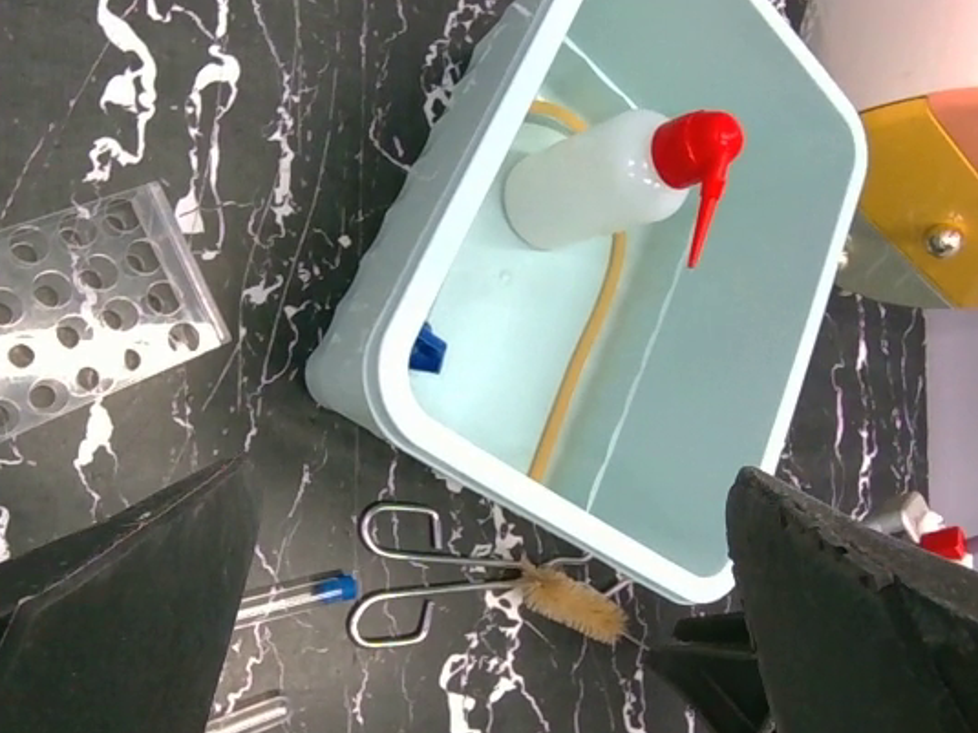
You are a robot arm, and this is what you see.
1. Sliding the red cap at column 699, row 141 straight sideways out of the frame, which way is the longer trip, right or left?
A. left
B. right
A
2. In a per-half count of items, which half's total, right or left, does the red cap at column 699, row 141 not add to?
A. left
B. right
A
